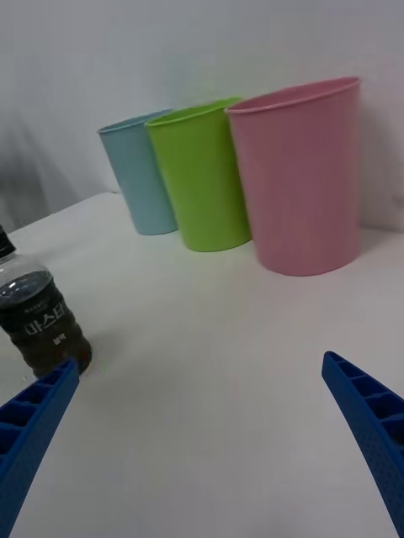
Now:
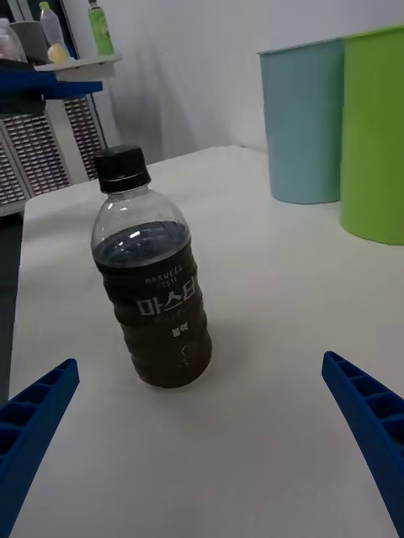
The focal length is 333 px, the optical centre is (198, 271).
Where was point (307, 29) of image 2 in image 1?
[135, 105]
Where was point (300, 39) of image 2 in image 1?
[132, 112]
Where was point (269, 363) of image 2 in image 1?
[130, 348]
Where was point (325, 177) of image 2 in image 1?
[168, 212]
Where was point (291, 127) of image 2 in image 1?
[133, 181]
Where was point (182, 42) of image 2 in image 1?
[43, 113]
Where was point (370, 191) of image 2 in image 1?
[188, 219]
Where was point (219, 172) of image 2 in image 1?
[96, 219]
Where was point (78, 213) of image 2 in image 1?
out of view
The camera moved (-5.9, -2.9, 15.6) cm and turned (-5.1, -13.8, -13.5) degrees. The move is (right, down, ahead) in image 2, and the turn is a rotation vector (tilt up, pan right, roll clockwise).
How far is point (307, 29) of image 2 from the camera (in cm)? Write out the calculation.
Match in image 1: (135, 105)
Lens distortion: too large to triangulate
Depth: about 59.1 cm
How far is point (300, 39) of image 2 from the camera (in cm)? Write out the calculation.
Match in image 1: (132, 112)
Lens distortion: too large to triangulate
Depth: about 61.4 cm
